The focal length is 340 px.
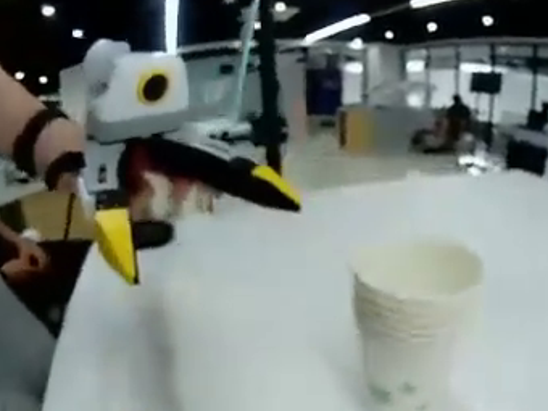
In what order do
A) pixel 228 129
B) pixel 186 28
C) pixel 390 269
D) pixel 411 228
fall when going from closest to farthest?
pixel 390 269, pixel 411 228, pixel 228 129, pixel 186 28

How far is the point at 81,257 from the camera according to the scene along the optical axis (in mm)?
950

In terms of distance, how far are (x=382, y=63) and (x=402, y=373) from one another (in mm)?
6343

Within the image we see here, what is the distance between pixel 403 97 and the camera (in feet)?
18.247

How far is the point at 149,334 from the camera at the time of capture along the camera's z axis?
306 mm

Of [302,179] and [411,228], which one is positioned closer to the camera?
[411,228]

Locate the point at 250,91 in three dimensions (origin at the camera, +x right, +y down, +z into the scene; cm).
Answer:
(-49.6, -224.5, 643.9)

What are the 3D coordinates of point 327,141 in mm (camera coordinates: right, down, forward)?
(955, -1199, 6172)

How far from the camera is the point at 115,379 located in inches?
9.73

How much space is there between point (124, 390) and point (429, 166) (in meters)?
4.948

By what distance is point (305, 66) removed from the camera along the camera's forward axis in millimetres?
6147

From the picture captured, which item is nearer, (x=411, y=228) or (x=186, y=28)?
(x=411, y=228)

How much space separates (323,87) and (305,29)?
4.371 feet

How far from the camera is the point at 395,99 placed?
560.9cm

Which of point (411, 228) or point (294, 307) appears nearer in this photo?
point (294, 307)

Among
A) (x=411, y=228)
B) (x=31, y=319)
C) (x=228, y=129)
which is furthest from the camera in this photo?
(x=228, y=129)

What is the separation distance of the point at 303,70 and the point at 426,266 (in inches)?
258.25

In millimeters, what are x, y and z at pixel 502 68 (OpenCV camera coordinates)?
(3793, -2660, 4730)

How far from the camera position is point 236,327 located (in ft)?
1.002

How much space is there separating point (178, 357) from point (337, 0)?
5934 millimetres

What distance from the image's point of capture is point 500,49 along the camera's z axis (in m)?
4.648

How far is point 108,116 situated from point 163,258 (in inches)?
11.22

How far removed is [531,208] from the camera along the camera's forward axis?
57.5 cm
